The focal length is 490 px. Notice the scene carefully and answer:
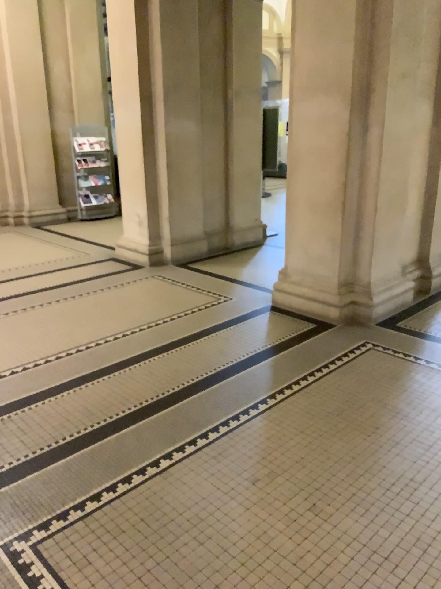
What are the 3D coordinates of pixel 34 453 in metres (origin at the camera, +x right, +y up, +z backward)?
(-0.91, -0.81, -2.41)

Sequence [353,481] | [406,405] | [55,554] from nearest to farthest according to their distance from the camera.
1. [55,554]
2. [353,481]
3. [406,405]

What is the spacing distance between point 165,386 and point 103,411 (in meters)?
0.44

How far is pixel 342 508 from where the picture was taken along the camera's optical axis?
2061 mm

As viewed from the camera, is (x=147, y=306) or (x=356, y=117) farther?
(x=147, y=306)

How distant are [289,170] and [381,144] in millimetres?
767

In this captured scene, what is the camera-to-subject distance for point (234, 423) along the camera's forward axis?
2670 mm

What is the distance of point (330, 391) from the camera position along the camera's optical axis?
2.99 m

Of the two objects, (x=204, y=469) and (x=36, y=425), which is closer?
(x=204, y=469)

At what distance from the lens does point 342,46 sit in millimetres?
3570

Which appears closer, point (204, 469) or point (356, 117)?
point (204, 469)

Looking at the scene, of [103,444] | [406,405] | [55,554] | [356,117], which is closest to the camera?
[55,554]

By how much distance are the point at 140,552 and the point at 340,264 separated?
9.10 ft

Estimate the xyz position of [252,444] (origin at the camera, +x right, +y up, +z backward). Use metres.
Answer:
(0.17, -0.79, -2.50)

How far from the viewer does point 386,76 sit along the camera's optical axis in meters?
3.61

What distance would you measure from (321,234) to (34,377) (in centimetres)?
245

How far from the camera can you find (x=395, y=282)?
436 centimetres

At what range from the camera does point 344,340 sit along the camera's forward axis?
3711mm

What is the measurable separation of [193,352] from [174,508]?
156 centimetres

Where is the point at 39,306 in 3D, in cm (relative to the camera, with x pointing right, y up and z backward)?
(-165, -16, -450)

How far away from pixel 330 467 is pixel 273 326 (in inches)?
69.5

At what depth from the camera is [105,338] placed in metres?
3.81

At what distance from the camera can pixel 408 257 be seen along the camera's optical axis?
452cm
